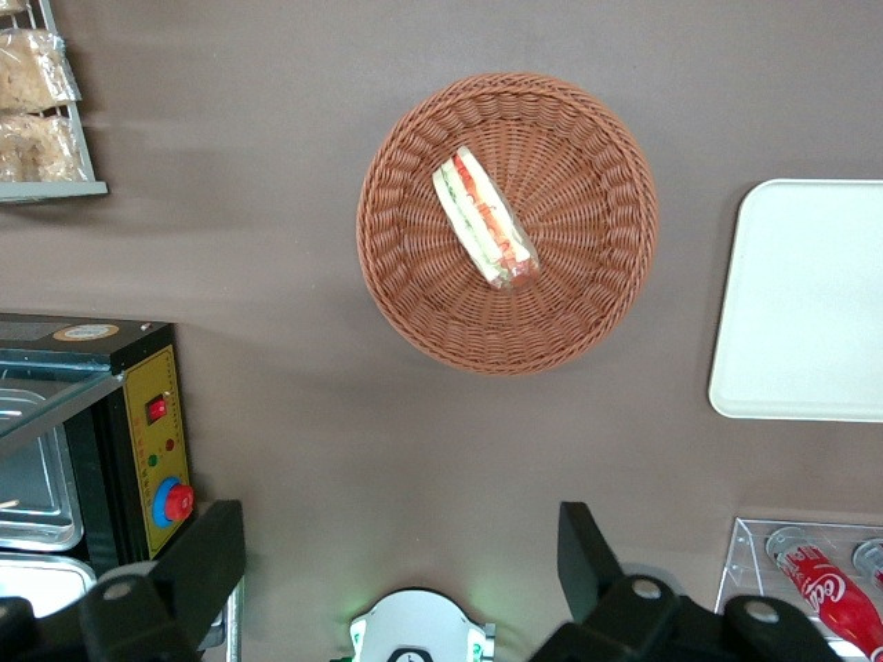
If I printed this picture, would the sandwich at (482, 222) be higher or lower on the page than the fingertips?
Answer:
In the picture, the sandwich at (482, 222) appears higher than the fingertips.
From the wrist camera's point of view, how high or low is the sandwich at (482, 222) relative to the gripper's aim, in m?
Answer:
You need 0.101 meters up.
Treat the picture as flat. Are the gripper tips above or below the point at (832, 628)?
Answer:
The gripper tips appear above the point at (832, 628) in the picture.
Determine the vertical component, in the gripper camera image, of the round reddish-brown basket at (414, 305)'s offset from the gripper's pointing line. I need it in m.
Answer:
Offset is 0.018 meters up.
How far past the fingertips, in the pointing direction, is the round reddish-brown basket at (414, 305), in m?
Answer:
Estimated 0.425 meters.
